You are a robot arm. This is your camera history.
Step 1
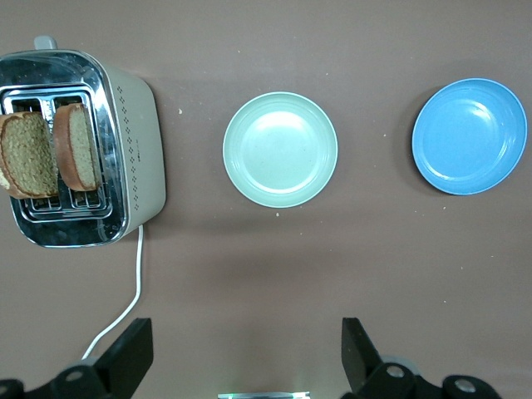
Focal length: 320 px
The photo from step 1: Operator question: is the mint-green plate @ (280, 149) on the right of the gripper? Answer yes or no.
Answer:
Yes.
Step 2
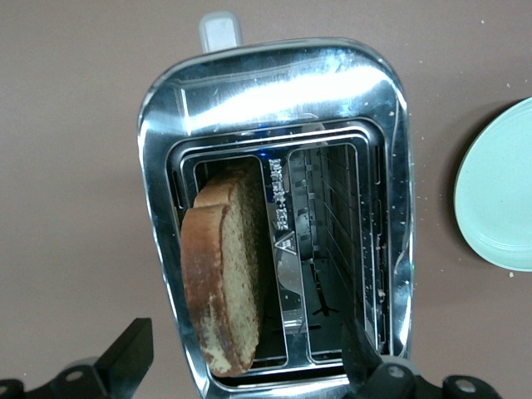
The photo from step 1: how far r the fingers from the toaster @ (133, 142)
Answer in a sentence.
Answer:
From the fingertips, the distance to the toaster @ (133, 142) comes to 366 mm.
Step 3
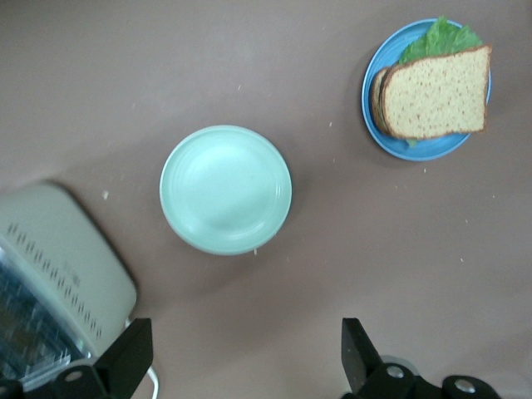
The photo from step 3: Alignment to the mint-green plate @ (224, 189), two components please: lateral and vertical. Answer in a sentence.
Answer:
Along its own axes, the gripper should go toward the mint-green plate @ (224, 189) by 59 mm left and 54 mm up.
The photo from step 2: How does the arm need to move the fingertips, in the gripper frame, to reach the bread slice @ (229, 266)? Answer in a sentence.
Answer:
My fingers reach the bread slice @ (229, 266) once I move 9 mm left, 31 mm up and 3 mm back.
